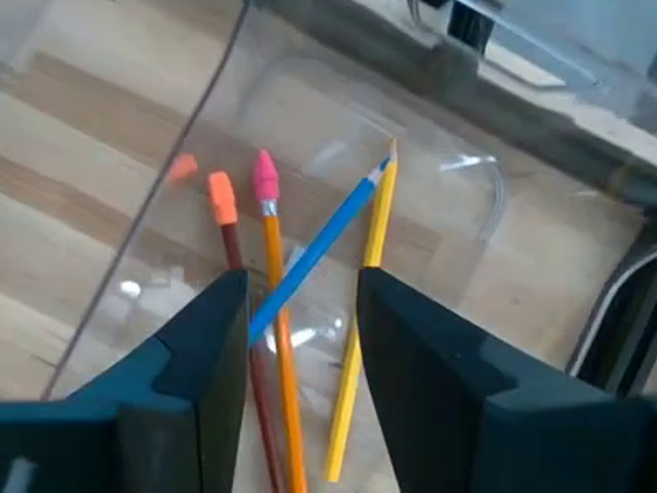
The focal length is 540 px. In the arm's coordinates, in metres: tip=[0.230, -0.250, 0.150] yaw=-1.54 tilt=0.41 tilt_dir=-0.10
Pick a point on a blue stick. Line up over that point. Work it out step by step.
Blue stick: at (314, 257)
Going straight down, the gripper lands at: (265, 250)
Error right in the picture ≈ 0.024 m
Error up in the picture ≈ -0.003 m
Picture right, in the arm's axes = (cos(yaw), sin(yaw)) = (cos(-1.54), sin(-1.54)) = (0.031, -1.000)
Picture up, in the arm's axes = (-sin(yaw), cos(yaw)) = (1.000, 0.031)
Move = error right × picture right + error up × picture up = 0.024 × (0.031, -1.000) + (-0.003) × (1.000, 0.031) = (-0.002, -0.024) m
New position = tip + move = (0.230, -0.250) + (-0.002, -0.024) = (0.228, -0.274) m
Length of the move = √((-0.002)² + (-0.024)²) = 0.024 m
Lined up before moving (within 0.02 m)? 0.024 ≥ 0.02, so no
